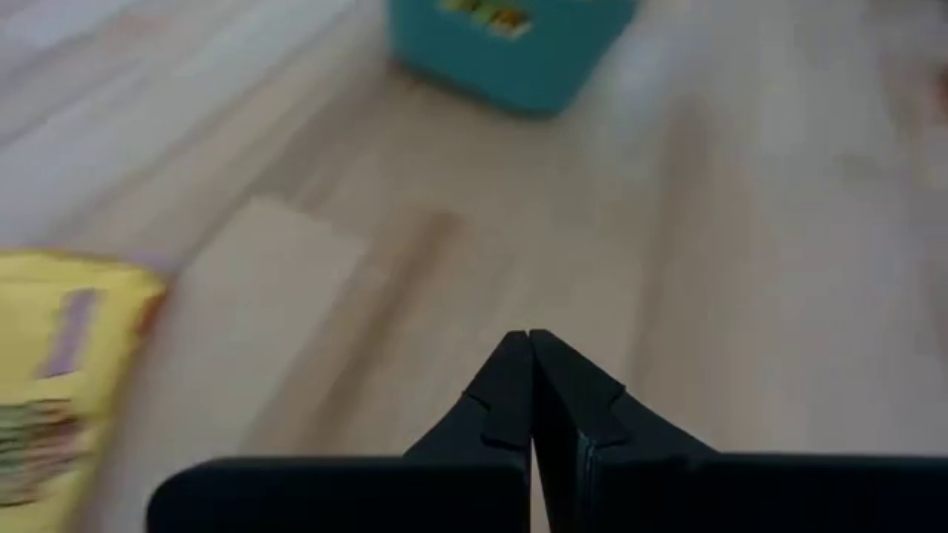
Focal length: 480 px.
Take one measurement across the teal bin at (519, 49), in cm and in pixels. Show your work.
Real size ≈ 8.2 cm
Edge pixels: (399, 57), (600, 57)
Size in the image = 600 - 399 = 201 px
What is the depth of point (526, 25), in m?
0.168
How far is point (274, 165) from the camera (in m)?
0.166
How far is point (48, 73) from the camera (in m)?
0.165
